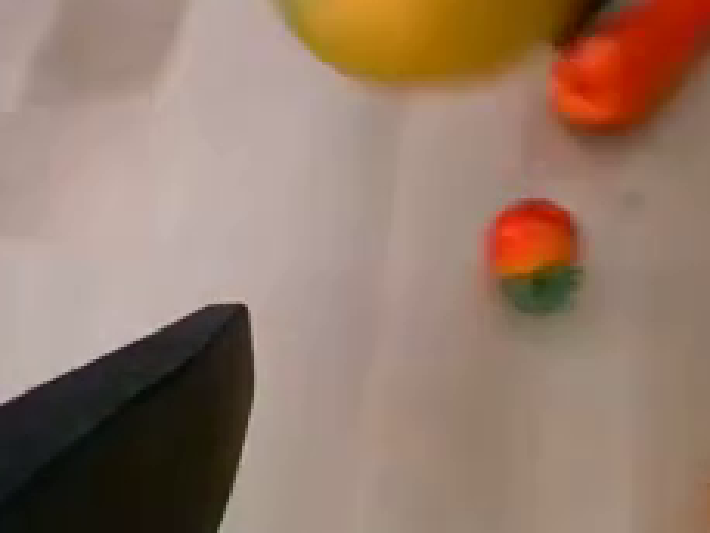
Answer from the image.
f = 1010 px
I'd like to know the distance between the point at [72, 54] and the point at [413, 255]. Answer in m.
0.153 meters
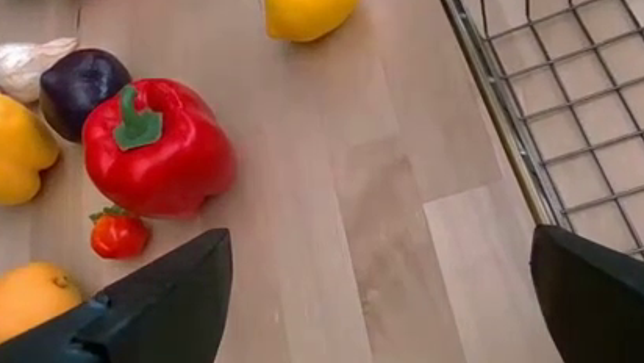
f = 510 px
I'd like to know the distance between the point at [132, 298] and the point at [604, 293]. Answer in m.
0.073 meters
